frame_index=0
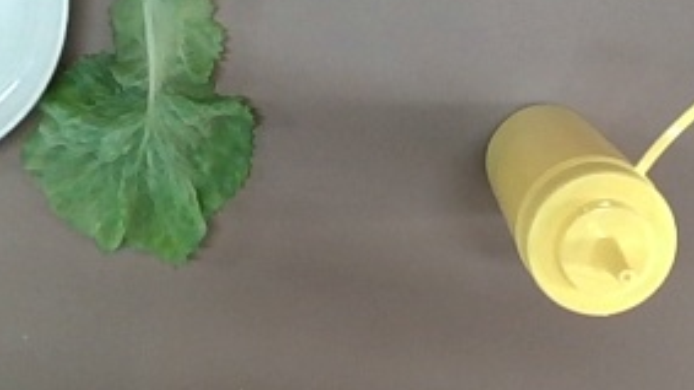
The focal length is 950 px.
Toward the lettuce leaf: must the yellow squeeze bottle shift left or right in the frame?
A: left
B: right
A: left

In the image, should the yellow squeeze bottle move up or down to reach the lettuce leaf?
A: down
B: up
B: up

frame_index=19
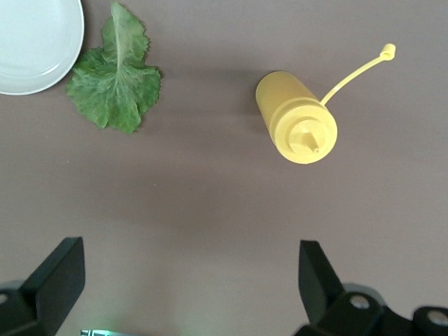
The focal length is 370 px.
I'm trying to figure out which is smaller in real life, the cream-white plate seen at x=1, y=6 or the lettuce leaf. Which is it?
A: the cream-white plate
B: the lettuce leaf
B: the lettuce leaf

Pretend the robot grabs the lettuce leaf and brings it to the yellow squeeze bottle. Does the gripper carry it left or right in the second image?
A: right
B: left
A: right

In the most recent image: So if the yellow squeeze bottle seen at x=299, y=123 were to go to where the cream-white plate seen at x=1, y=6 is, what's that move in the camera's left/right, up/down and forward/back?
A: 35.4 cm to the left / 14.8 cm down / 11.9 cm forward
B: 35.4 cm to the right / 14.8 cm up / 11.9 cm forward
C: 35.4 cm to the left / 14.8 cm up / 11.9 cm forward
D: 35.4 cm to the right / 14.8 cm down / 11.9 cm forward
C: 35.4 cm to the left / 14.8 cm up / 11.9 cm forward

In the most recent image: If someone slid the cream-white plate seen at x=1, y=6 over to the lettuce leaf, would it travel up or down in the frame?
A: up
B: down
B: down

